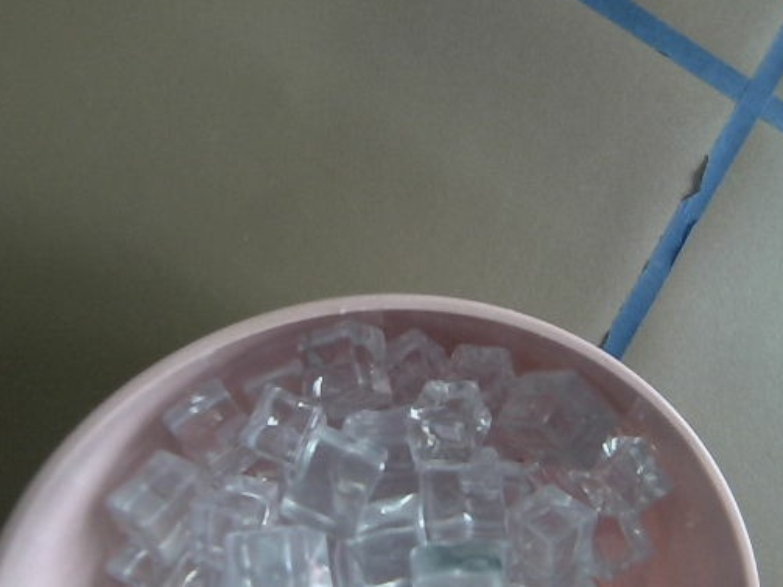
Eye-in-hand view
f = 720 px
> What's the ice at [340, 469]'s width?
22mm.
